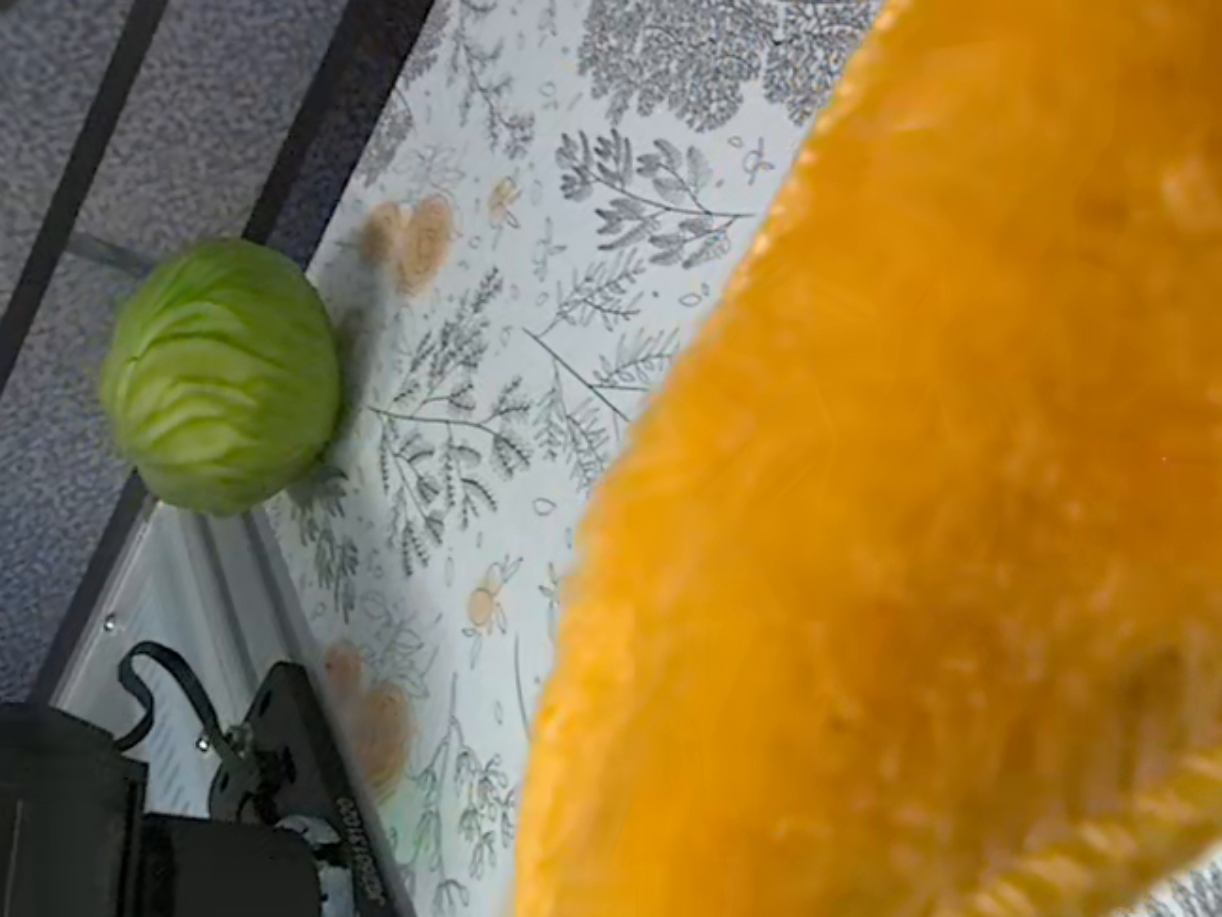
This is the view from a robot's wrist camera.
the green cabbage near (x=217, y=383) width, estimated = 9 cm.
